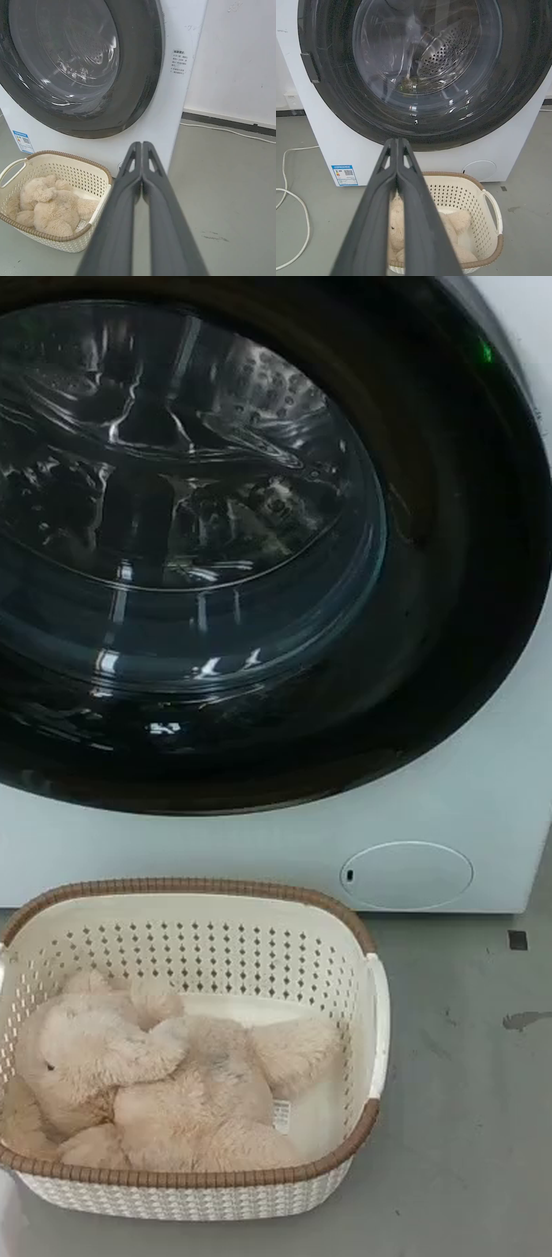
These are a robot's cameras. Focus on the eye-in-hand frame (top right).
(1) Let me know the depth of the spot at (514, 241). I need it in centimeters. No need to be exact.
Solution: 56 cm or so.
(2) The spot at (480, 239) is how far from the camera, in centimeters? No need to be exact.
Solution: Maybe 50 cm.
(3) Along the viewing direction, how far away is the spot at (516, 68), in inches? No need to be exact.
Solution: About 15 in.
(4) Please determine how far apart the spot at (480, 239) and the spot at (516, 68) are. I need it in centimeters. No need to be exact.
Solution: Looks like 42 cm.
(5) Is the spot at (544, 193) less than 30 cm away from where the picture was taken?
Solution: no
